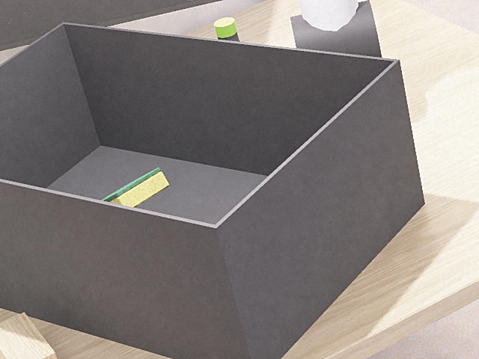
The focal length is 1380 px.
Which is further off, pixel <467, 177> or pixel <352, 339>? -> pixel <467, 177>
Under 1.6 meters from the camera, pixel <182, 88>? True or false? -> false
The sponge at <139, 189> — depth? (in meters) -> 1.86
How much is the distance from the sponge at <139, 189> to pixel <182, 88>? (in meters) -> 0.23
I'm trying to figure out if pixel <385, 209> or pixel <66, 71> is closer to the camera. Which? -> pixel <385, 209>
Pixel <174, 176>: less than 4 meters from camera? True or false? -> true
Camera distance of pixel <193, 116>? (in meters) -> 2.05
